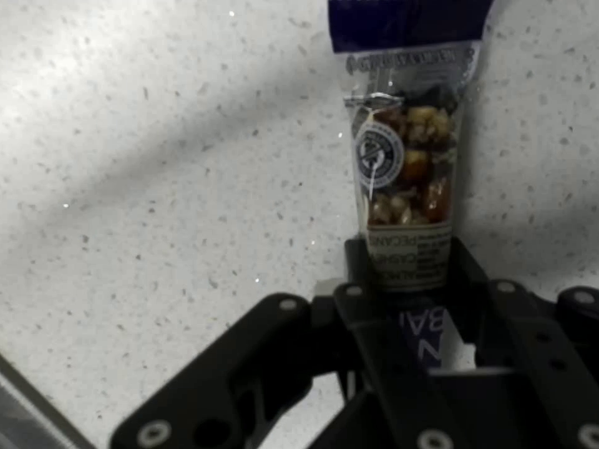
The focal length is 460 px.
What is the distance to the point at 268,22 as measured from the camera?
14.5 centimetres

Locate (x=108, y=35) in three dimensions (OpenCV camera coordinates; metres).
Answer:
(-0.062, -0.062, 0.152)

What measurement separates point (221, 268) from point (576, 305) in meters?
0.123

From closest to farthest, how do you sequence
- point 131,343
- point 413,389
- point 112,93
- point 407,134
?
point 413,389 → point 407,134 → point 112,93 → point 131,343

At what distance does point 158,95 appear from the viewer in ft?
0.518

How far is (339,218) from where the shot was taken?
168 millimetres

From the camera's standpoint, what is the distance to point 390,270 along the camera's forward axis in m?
0.149

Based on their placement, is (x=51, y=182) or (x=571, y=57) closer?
(x=571, y=57)

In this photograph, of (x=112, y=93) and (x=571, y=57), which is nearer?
(x=571, y=57)

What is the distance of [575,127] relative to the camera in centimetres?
14.7

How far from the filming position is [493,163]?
0.505 feet

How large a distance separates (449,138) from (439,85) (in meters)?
0.016

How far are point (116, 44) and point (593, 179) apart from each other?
0.167m

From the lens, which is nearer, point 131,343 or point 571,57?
point 571,57

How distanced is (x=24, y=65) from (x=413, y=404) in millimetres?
163

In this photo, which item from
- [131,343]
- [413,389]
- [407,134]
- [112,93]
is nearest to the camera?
[413,389]

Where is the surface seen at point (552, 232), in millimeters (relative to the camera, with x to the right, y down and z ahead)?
(92, 3, 161)

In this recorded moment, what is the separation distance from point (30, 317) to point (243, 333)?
138 millimetres

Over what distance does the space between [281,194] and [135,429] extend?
0.100 metres

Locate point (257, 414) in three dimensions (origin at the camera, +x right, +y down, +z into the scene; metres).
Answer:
(-0.009, 0.043, 0.104)

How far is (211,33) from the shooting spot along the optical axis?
14.8cm

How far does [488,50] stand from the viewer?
140mm

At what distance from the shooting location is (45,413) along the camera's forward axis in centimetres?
22.1
